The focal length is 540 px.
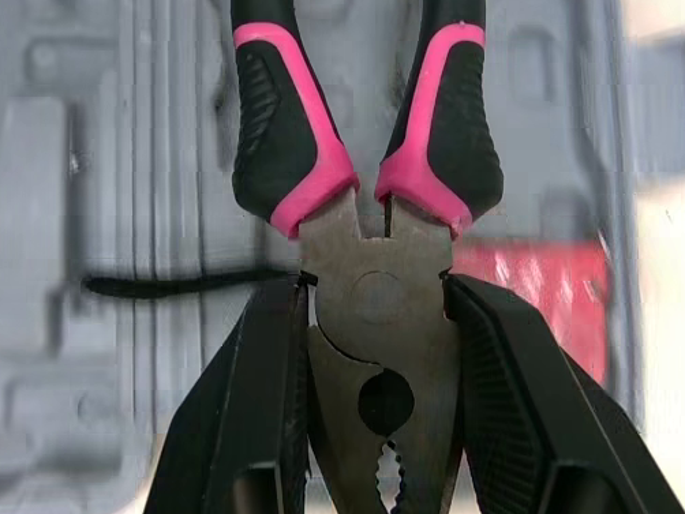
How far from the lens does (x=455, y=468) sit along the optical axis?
0.282ft

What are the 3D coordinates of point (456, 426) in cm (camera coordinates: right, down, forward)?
(1.8, 2.6, 8.4)

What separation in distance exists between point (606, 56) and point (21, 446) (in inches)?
6.97

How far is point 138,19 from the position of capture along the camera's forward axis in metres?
0.127

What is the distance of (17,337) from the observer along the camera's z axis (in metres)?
0.125

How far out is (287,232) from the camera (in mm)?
91

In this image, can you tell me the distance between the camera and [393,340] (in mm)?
85

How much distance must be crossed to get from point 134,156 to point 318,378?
0.075 m

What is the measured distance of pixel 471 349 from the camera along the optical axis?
8.0cm

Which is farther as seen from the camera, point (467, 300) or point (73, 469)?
point (73, 469)

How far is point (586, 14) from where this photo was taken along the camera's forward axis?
0.143 metres

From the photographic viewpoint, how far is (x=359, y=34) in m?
0.141

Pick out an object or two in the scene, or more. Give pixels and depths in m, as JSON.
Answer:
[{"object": "pink-and-black-handled steel pliers", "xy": [365, 259], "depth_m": 0.087}]

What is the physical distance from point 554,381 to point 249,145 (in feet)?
0.196

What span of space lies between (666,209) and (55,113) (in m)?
0.169

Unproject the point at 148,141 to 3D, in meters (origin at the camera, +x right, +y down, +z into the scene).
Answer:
(-0.047, -0.028, 0.127)

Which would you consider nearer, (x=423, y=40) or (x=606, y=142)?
(x=423, y=40)

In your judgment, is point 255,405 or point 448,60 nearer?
point 255,405
